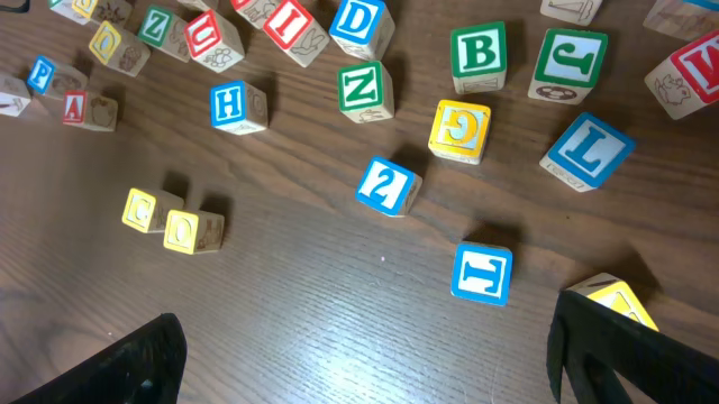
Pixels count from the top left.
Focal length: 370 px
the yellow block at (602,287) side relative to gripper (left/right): Right.
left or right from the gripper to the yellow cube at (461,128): Right.
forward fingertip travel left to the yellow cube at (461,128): 14 cm.
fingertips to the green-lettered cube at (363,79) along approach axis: 17 cm.
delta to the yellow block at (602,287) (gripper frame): 13 cm to the right, 5 cm down, 8 cm forward.
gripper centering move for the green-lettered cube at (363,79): 0 cm to the right, 5 cm up.
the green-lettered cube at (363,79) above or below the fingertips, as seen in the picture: Above.
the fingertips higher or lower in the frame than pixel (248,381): Higher.
